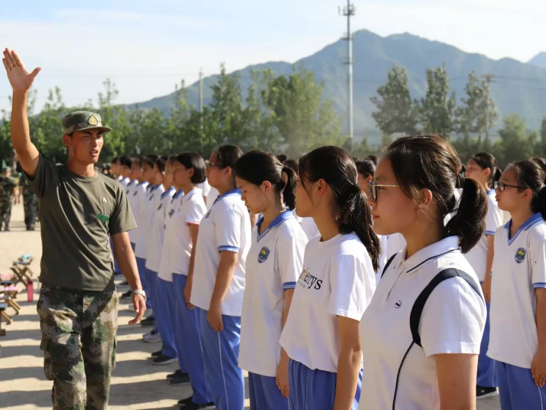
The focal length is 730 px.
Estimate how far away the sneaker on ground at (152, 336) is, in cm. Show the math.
Endpoints: (142, 338), (160, 338)
True span: about 21.8 cm
Apparent span = 160 - 142 = 18 px
Depth = focal length * true span / apparent span = 730 * 21.8 / 18 = 884.1 cm
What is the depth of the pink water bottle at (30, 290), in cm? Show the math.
Endpoints: (29, 279), (31, 302)
True span: about 35.9 cm
Apparent span = sqrt((31 - 29)^2 + (302 - 279)^2) = 23 px
Depth = focal length * true span / apparent span = 730 * 35.9 / 23 = 1139.4 cm
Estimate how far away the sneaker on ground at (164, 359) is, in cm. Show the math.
Endpoints: (152, 359), (176, 359)
True span: about 25.7 cm
Apparent span = 176 - 152 = 24 px
Depth = focal length * true span / apparent span = 730 * 25.7 / 24 = 781.7 cm
